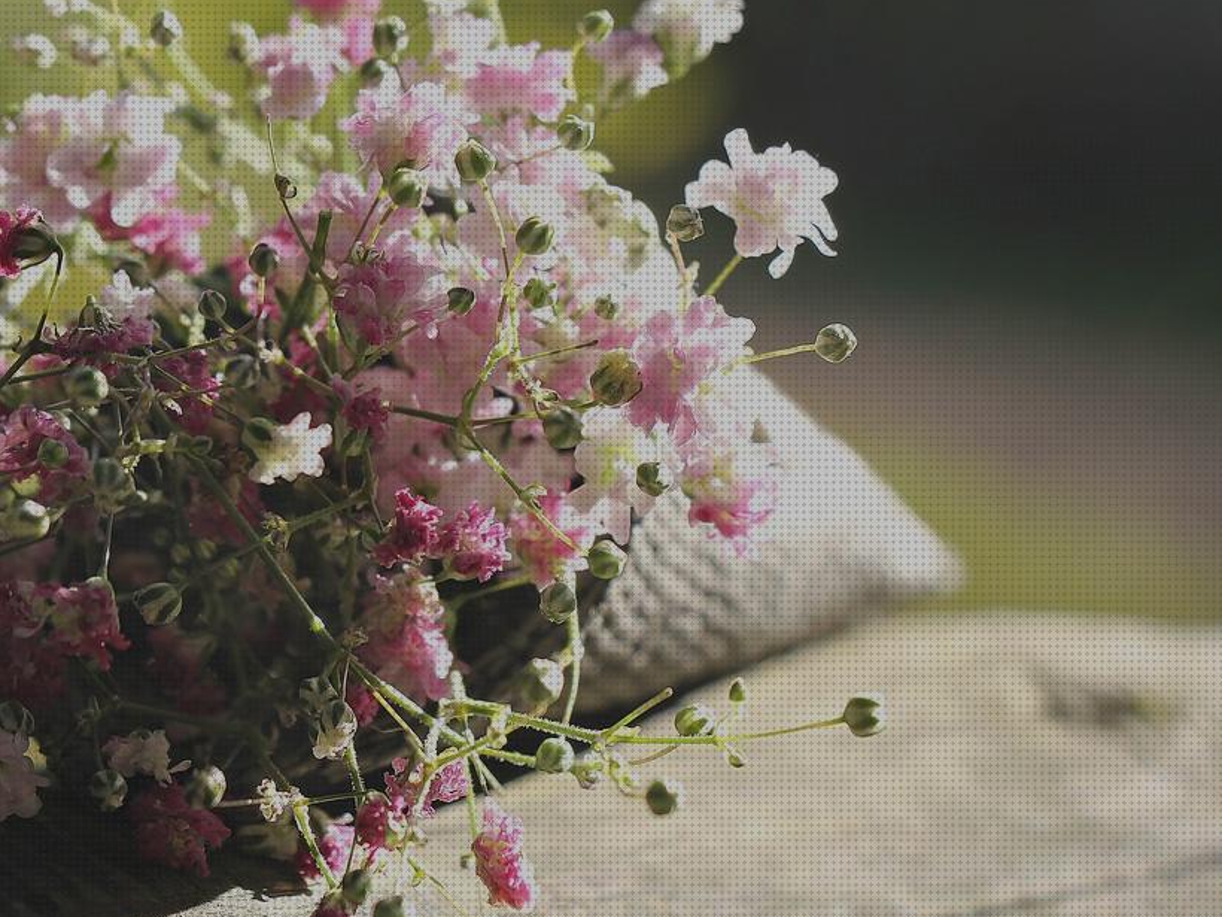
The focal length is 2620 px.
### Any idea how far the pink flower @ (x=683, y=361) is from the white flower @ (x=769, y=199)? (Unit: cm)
1.5

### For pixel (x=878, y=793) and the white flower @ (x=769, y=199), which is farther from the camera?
pixel (x=878, y=793)

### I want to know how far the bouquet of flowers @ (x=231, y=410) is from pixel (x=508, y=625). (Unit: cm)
3.5

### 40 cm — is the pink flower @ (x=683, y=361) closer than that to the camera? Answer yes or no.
Yes

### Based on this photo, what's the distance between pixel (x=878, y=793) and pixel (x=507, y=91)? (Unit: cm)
10.1

